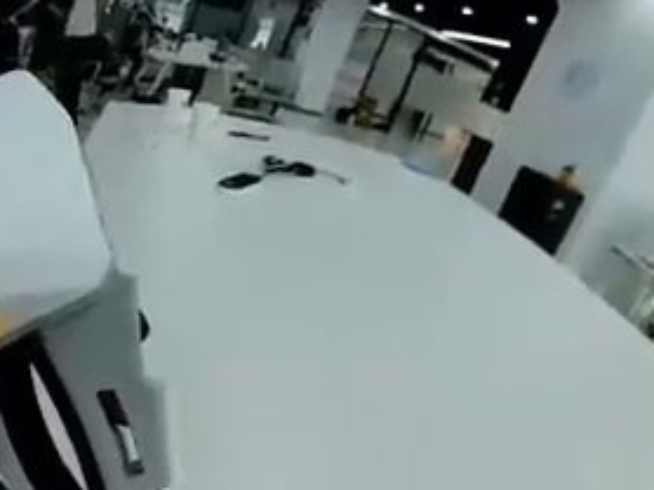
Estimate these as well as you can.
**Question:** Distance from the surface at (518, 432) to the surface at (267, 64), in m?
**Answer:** ~5.851 meters

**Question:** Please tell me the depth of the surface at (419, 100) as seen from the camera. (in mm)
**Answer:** Looks like 6283 millimeters.

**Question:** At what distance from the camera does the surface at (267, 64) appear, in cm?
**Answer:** About 570.4 centimeters from the camera.

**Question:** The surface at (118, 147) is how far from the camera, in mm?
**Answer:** Roughly 950 millimeters.

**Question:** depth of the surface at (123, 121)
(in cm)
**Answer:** It's 118.3 centimeters away.

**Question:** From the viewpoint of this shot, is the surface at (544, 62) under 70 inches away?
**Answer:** No

